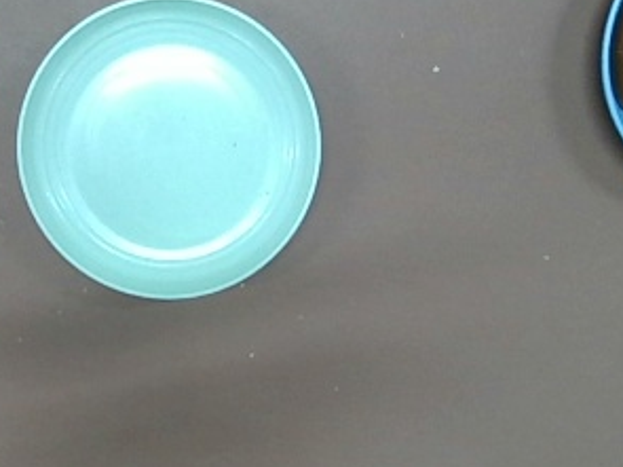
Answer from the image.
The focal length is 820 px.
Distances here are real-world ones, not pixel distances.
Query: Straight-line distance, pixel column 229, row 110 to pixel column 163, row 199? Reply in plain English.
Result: Roughly 75 millimetres in a straight line.
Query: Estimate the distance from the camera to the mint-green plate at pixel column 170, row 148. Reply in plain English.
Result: It's about 548 millimetres away.
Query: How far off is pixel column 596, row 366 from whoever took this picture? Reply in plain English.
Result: 632 millimetres, roughly.
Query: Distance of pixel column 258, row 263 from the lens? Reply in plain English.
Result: Its depth is about 555 millimetres.
